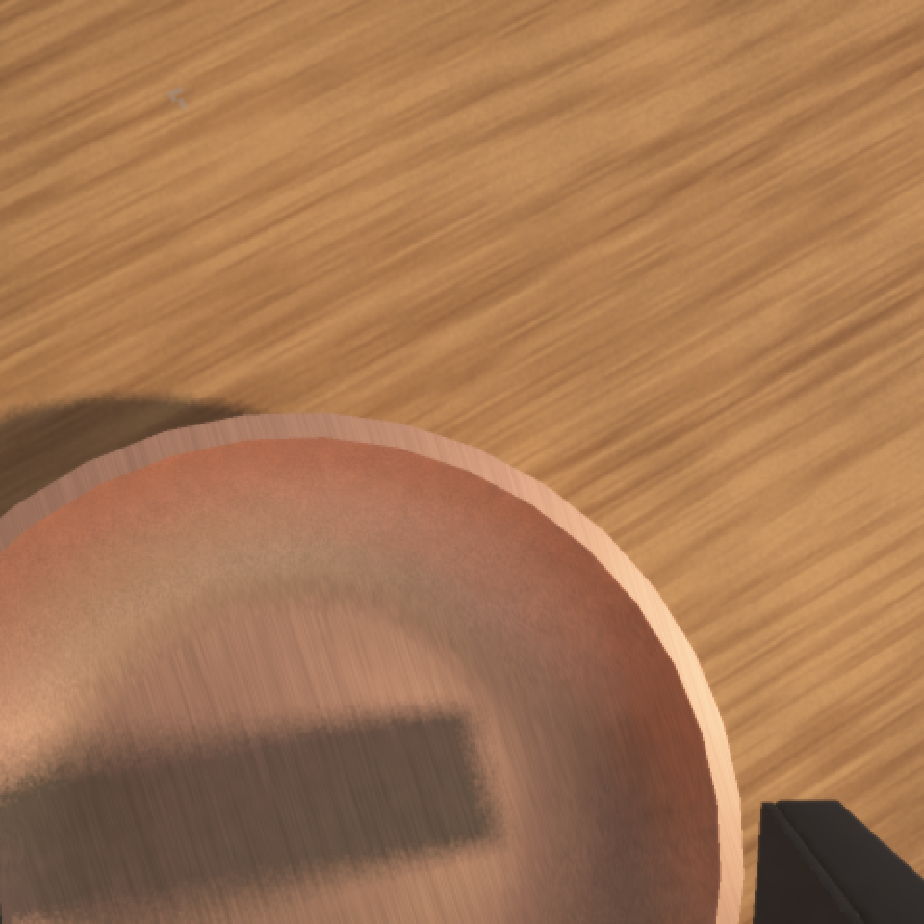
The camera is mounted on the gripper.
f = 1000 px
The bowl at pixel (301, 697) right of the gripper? no
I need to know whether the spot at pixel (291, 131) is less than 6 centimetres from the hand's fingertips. no
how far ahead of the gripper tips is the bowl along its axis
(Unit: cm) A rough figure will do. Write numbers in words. three centimetres
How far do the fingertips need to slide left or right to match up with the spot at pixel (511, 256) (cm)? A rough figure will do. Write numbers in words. right by two centimetres
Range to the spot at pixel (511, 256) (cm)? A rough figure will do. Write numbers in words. fourteen centimetres
